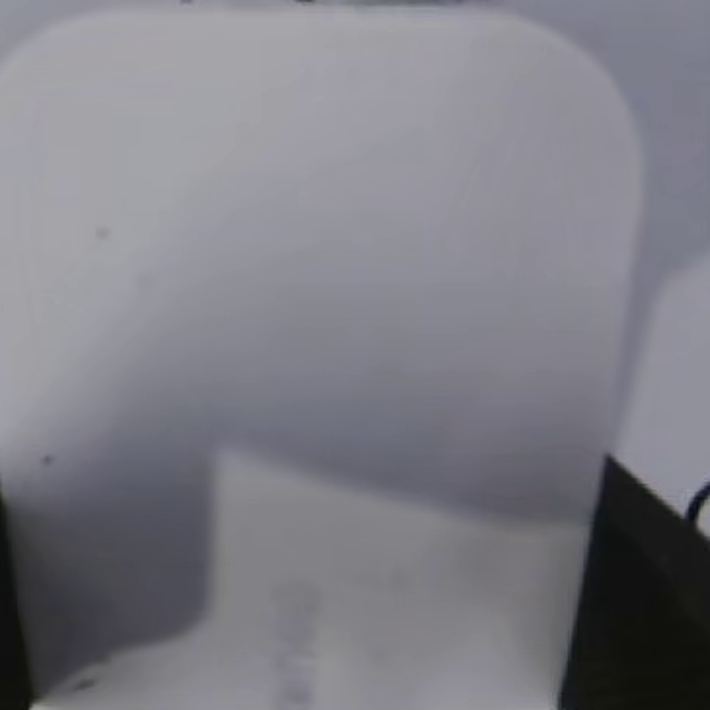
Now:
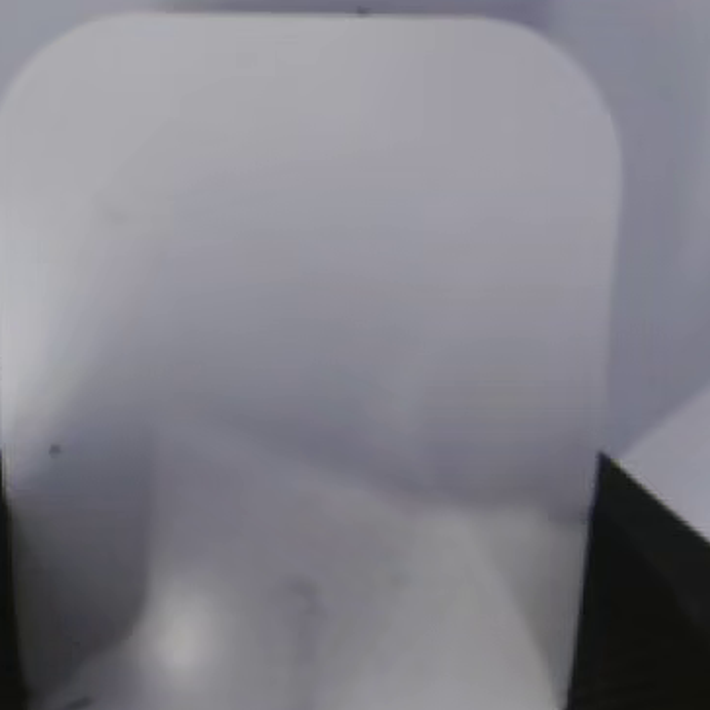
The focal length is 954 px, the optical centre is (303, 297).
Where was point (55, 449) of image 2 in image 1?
moved
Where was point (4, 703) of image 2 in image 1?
on the gripper
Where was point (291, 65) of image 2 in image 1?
out of view
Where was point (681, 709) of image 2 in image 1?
on the gripper
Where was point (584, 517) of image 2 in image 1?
on the gripper
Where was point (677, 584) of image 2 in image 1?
on the gripper
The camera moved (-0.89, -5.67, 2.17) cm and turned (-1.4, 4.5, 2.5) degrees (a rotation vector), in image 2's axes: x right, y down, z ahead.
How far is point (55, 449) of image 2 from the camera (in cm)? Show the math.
In image 1: it moved, so can't triangulate
Depth by eye ~ 9.5 cm
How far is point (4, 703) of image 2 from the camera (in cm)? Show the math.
In image 1: it moves with the camera, so can't triangulate
Depth by eye ~ 9.6 cm
